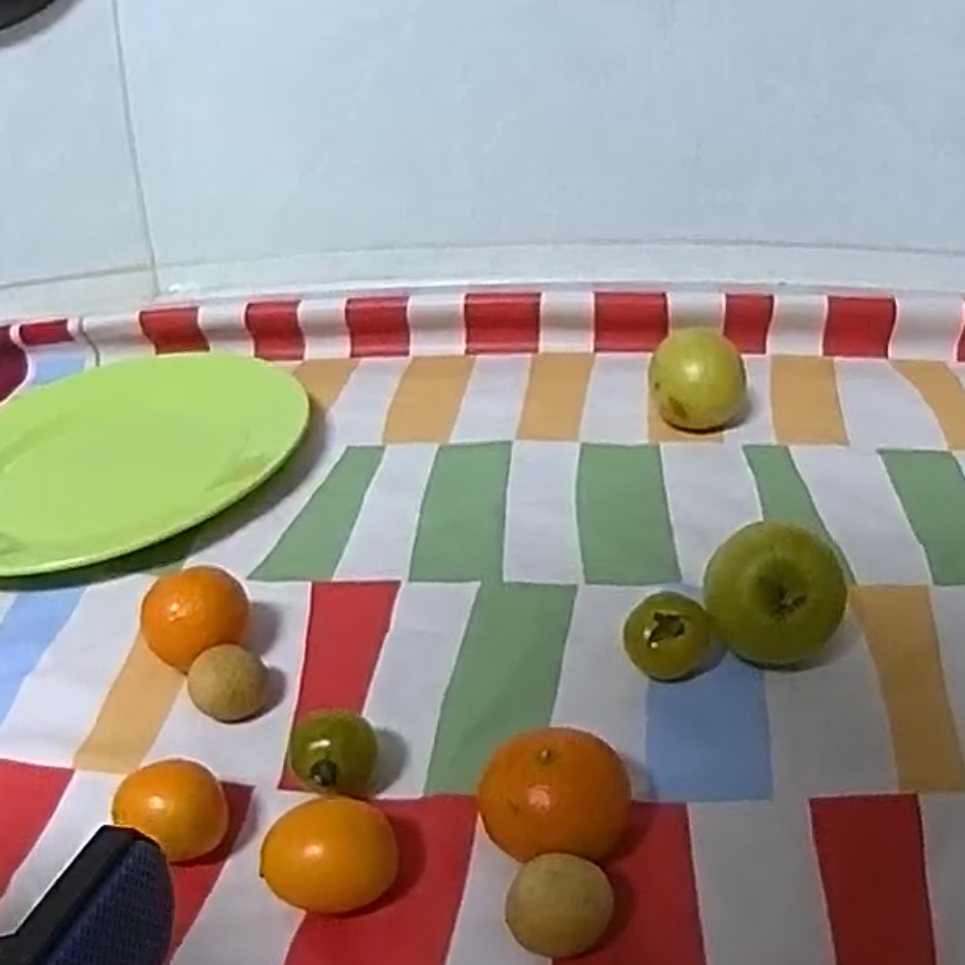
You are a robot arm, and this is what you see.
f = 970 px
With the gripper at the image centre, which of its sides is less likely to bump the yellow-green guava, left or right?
left
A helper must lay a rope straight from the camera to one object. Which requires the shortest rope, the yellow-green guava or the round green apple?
the round green apple
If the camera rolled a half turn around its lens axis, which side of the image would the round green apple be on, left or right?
left
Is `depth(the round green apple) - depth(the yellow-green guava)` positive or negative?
negative
